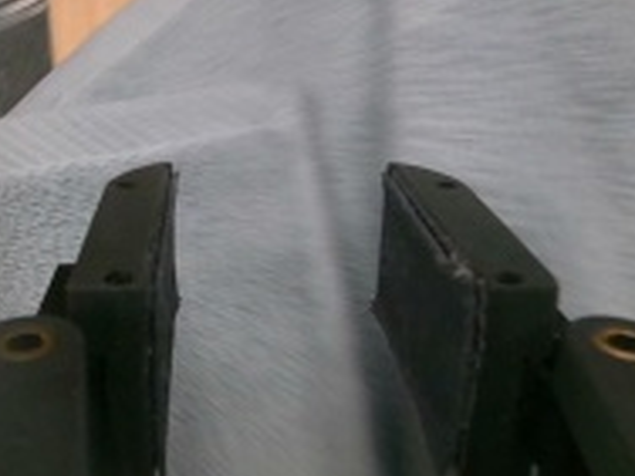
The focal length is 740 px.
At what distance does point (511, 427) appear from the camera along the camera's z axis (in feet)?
0.269

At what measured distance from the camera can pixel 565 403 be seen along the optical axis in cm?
7.2

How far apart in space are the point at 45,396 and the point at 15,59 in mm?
1311

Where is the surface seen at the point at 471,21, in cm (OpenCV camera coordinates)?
(3.4, -4.9, 16.8)

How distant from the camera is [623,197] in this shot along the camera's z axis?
0.431ft

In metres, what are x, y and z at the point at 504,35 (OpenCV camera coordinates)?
(0.041, -0.045, 0.166)

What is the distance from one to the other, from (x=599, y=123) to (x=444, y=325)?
0.251ft

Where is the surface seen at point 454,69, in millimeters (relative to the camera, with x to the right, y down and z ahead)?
(29, -37, 164)

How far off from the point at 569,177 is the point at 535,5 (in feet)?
0.168

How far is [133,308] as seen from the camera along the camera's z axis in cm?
7.4

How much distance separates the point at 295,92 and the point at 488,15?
0.153 ft

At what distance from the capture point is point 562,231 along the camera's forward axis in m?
0.130

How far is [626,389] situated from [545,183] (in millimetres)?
74

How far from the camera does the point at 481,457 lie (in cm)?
8.2

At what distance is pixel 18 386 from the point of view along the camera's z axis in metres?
0.062

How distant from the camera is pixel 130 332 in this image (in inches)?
2.93

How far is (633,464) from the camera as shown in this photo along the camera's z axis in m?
0.061
